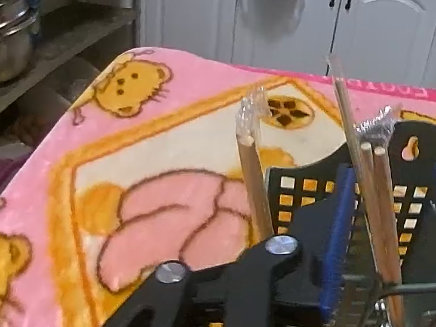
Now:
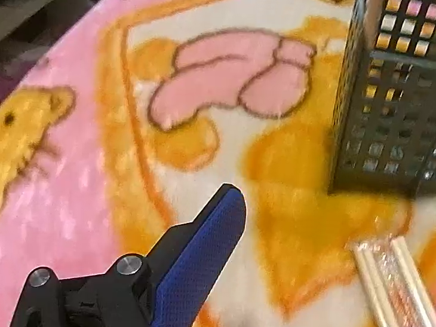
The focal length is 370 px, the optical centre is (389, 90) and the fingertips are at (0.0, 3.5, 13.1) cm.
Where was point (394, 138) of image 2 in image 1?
[318, 324]
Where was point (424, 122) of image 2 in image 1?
[345, 314]
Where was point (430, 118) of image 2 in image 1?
[350, 311]
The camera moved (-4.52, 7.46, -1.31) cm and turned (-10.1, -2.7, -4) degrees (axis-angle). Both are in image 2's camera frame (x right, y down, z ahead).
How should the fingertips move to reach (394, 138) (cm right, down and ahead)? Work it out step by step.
Match in image 1: (318, 324)
Lens distortion: too large to triangulate
Depth by eye ≈ 22.3 cm
Right of the camera = (x − centre x) × depth ÷ focal length = (394 − 389) × 22.3 ÷ 370 = 0.3 cm
Down from the camera = (y − centre y) × depth ÷ focal length = (138 − 90) × 22.3 ÷ 370 = 2.9 cm
From the fingertips = (right, down, depth) − fingertips = (0.3, 2.9, 22.3) − (0.0, 3.5, 13.1) = (0.3, -0.6, 9.2) cm
Is that point where the fingertips would close? no
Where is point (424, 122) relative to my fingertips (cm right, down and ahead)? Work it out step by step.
Match in image 1: (345, 314)
Lens distortion: too large to triangulate
Depth by eye ≈ 21.8 cm
Right of the camera = (x − centre x) × depth ÷ focal length = (424 − 389) × 21.8 ÷ 370 = 2.1 cm
Down from the camera = (y − centre y) × depth ÷ focal length = (122 − 90) × 21.8 ÷ 370 = 1.9 cm
From the fingertips = (right, down, depth) − fingertips = (2.1, 1.9, 21.8) − (0.0, 3.5, 13.1) = (2.1, -1.6, 8.7) cm
Is that point where the fingertips would close? no
